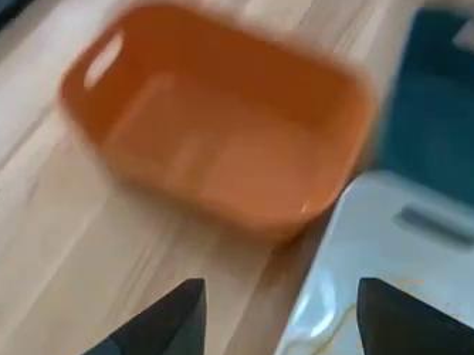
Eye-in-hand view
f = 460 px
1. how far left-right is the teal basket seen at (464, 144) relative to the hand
Best guess: 19.2 cm to the right.
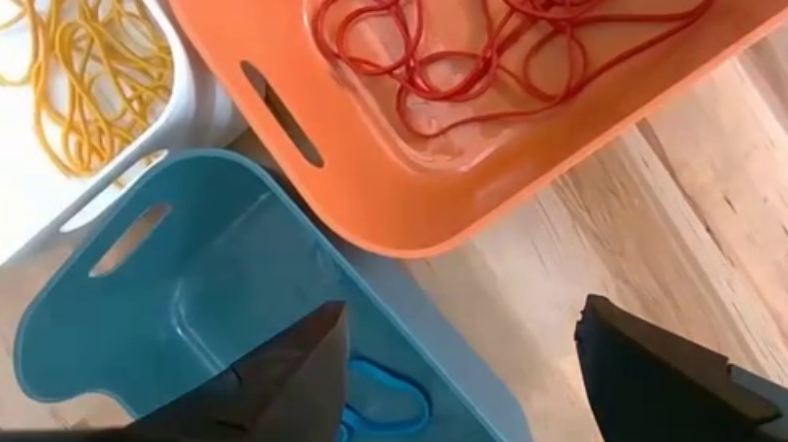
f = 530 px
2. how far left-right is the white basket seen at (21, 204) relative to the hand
Best guess: 20.1 cm to the left.
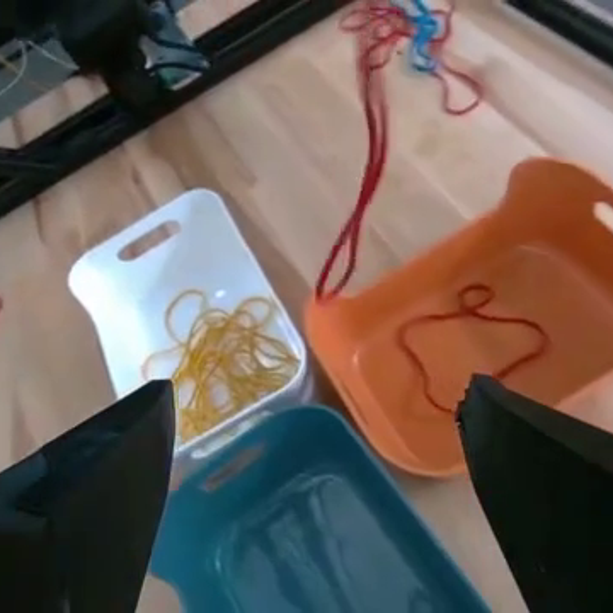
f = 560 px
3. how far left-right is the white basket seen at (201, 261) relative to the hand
Best guess: 7.3 cm to the left.
